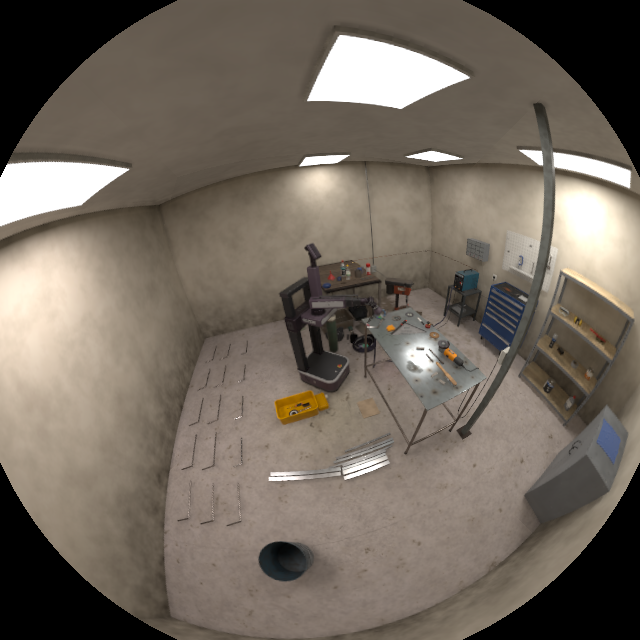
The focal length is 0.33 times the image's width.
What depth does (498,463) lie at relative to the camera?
1.216 m

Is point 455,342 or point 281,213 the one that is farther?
point 281,213

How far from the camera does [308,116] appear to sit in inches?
40.10

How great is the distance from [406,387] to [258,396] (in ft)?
6.218

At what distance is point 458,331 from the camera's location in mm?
3068

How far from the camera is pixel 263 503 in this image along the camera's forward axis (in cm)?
138.4

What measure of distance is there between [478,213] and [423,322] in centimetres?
242.0

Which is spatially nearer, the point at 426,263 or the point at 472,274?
the point at 472,274

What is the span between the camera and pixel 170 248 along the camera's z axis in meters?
2.923

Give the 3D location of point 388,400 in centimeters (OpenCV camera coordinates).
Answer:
(80.3, 94.4, 226.3)

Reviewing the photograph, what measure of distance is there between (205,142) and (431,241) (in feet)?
14.581

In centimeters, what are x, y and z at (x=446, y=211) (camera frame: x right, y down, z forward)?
(245.2, -210.3, 320.1)

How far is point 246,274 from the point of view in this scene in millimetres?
3536

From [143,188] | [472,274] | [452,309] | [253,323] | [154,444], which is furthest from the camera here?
[253,323]

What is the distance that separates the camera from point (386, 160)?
2848 mm

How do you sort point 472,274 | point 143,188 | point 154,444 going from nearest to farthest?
1. point 143,188
2. point 154,444
3. point 472,274

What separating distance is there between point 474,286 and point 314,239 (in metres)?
2.950

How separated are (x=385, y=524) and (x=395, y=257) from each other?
4.279 metres

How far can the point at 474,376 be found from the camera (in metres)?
1.295

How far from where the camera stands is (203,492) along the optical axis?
4.667 feet

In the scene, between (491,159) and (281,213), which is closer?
(491,159)

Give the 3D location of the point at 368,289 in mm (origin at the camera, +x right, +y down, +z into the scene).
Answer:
(1000, -629, 4242)

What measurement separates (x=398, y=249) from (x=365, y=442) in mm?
3566
